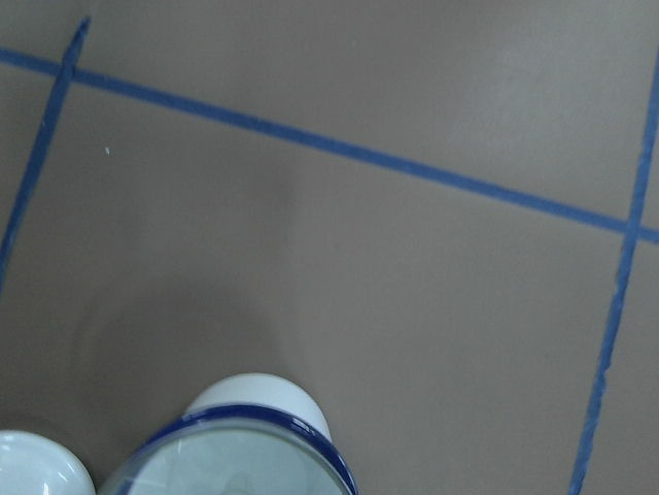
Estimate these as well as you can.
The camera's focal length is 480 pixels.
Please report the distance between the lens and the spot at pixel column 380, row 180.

318 millimetres

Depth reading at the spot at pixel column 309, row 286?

310 millimetres

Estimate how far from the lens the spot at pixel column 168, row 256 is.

304 millimetres

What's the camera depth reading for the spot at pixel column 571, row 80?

332 millimetres

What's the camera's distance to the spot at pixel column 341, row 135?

317 millimetres

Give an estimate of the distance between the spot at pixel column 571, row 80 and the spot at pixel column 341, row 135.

167 millimetres

